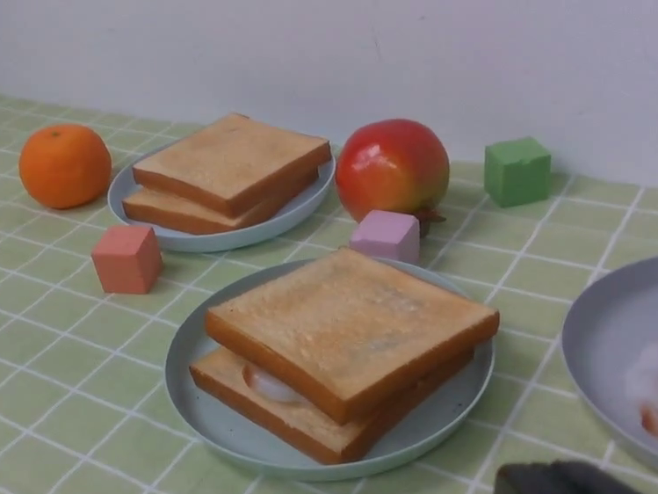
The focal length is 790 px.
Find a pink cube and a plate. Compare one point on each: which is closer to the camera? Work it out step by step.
Pink cube: pixel (386, 234), depth ≈ 51.5 cm
Plate: pixel (238, 440), depth ≈ 43.6 cm
Depths: 43.6 < 51.5
Closer: plate
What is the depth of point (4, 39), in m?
0.910
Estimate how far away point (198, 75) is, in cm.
76.9
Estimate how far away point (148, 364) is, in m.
0.507
